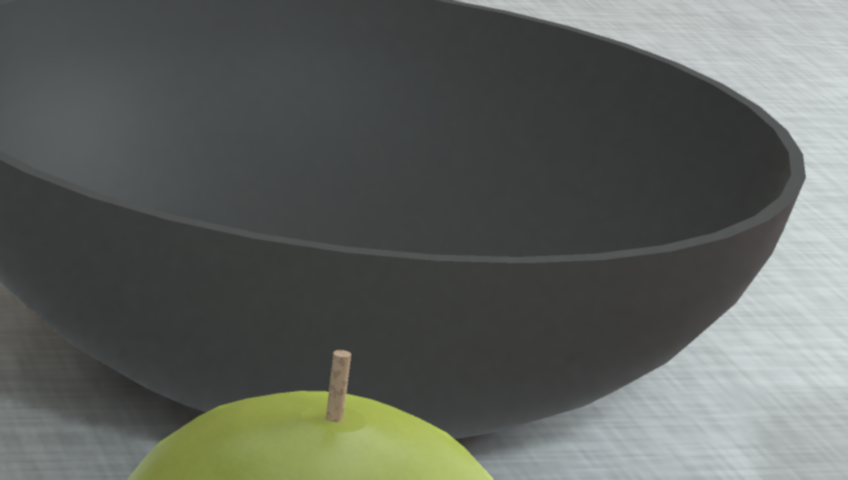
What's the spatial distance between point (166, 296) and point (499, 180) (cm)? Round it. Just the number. 16
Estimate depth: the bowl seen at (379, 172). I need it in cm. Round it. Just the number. 63
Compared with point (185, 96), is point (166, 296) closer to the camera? Yes.
